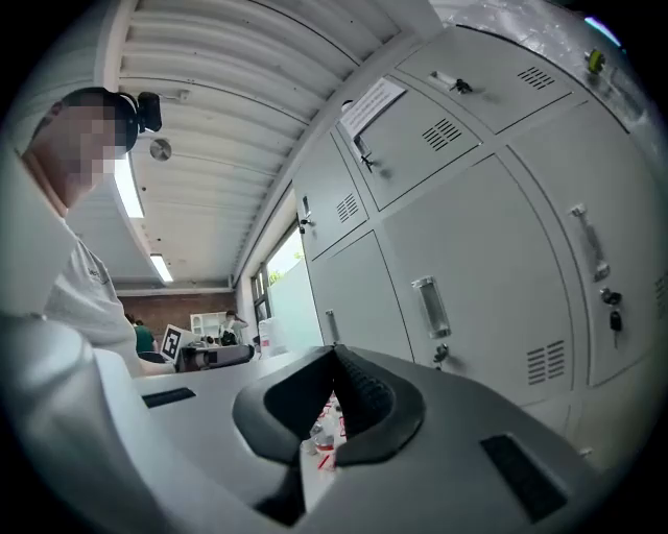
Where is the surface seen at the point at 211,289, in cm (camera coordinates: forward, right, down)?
(368.4, -341.2, 54.1)

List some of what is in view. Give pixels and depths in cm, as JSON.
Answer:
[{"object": "door handle", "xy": [428, 306], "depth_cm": 26.1}]

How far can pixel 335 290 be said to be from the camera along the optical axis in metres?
0.456

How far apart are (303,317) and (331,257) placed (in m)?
1.763

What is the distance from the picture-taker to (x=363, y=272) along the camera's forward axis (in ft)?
1.252

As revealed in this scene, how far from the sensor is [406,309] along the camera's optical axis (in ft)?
0.973

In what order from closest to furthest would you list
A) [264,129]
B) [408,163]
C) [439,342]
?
[439,342] < [408,163] < [264,129]

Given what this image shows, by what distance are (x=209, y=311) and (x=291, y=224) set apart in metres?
3.570

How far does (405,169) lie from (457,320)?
32.0 centimetres

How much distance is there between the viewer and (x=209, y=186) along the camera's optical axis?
1474 millimetres

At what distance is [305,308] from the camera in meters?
2.000

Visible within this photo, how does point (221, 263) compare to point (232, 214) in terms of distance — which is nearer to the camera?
point (232, 214)

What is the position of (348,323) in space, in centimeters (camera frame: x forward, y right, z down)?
(41.6, 3.4, 14.7)

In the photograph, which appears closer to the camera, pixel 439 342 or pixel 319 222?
pixel 439 342

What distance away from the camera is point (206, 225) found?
204.2 centimetres

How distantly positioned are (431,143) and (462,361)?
1.388 ft

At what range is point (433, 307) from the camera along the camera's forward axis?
9.97 inches

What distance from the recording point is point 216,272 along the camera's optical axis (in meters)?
3.635
